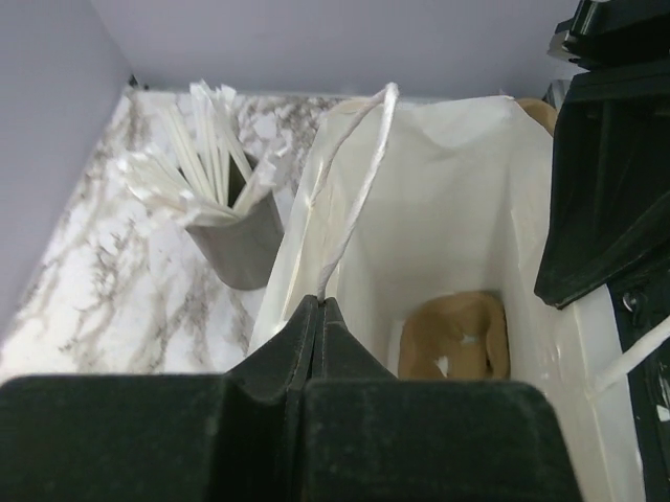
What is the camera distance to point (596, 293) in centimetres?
15.6

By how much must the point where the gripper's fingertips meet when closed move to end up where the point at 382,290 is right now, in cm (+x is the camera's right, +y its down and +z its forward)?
(4.6, 1.2, 21.6)

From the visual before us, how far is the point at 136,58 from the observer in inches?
28.62

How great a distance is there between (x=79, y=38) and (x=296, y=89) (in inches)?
13.64

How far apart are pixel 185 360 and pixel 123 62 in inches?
22.13

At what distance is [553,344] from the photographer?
18.0cm

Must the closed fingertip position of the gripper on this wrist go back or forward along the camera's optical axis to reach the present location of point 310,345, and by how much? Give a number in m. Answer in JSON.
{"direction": "back", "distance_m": 0.050}

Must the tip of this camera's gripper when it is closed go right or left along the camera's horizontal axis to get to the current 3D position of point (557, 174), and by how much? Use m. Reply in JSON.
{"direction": "right", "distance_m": 0.093}

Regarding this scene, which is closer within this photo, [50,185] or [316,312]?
[316,312]

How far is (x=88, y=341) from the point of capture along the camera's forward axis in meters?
0.52

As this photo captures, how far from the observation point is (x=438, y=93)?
0.72 meters

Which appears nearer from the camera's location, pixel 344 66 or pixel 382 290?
pixel 382 290

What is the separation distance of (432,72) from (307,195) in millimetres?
572

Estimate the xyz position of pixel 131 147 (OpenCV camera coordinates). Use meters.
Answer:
(-0.337, -0.176, 0.664)

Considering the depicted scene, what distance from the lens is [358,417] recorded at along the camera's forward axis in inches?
1.27

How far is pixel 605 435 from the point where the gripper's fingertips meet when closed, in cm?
10.8

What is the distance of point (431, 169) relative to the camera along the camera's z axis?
28.0cm

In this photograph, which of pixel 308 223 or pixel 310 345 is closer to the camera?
pixel 310 345

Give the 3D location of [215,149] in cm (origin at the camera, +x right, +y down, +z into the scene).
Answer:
(-13.2, -11.5, 43.9)

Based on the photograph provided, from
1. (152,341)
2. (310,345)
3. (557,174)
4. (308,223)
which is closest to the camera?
(310,345)

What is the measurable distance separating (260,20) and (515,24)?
388mm

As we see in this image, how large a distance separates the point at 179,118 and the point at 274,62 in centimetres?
35.4

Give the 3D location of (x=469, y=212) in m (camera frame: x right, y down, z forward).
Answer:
(0.095, -0.031, 0.297)

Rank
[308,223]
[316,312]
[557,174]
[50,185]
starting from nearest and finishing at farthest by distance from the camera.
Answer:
1. [316,312]
2. [557,174]
3. [308,223]
4. [50,185]

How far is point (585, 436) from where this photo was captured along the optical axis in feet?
0.49

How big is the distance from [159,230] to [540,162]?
519 mm

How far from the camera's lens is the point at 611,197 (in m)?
0.14
